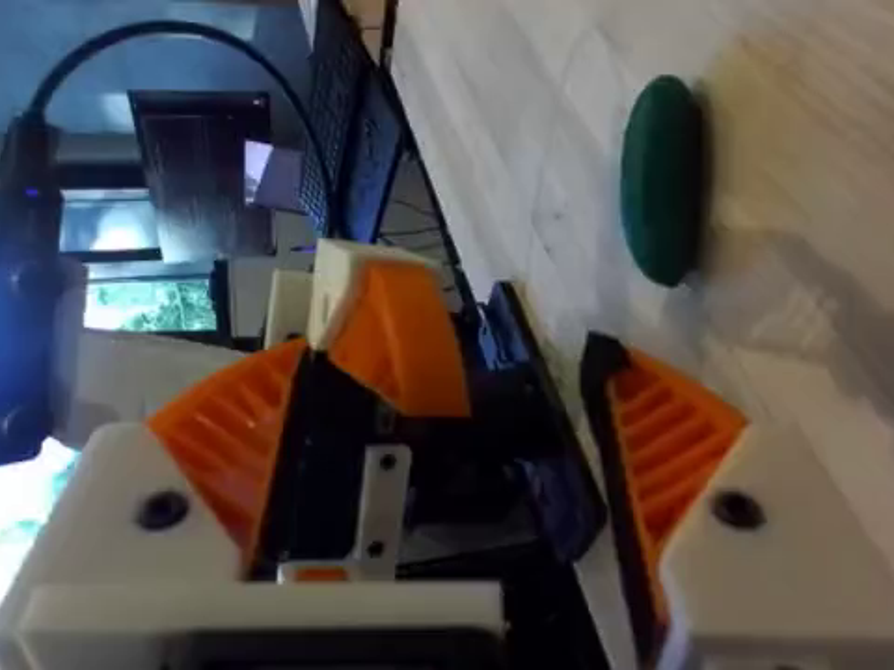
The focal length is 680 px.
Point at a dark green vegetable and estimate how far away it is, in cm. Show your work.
Position in the image: (662, 177)
Opposite edges: (665, 75), (665, 285)
Apparent size = 285 - 75 = 210 px
True size ~ 9.0 cm
Depth = focal length * true size / apparent size = 680 * 9.0 / 210 = 29.1 cm
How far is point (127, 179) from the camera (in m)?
2.95
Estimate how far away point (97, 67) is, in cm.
268.6
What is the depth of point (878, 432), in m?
0.22
